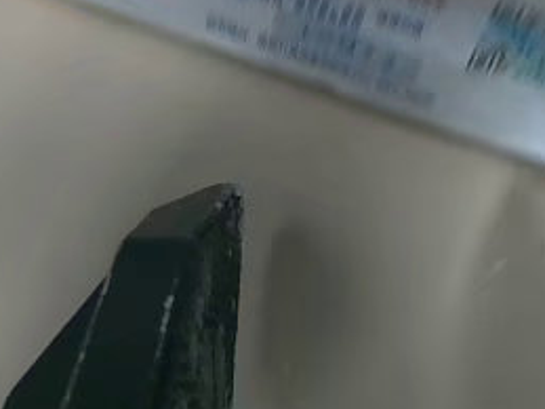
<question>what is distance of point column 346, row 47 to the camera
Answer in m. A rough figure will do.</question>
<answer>0.11 meters</answer>
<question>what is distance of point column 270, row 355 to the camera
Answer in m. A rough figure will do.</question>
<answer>0.10 meters</answer>
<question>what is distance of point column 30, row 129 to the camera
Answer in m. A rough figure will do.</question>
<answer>0.12 meters</answer>
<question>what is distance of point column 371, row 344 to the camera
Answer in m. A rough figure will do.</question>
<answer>0.11 meters</answer>
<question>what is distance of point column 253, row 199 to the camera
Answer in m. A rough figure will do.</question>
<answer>0.11 meters</answer>
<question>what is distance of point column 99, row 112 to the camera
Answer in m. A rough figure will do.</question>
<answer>0.12 meters</answer>
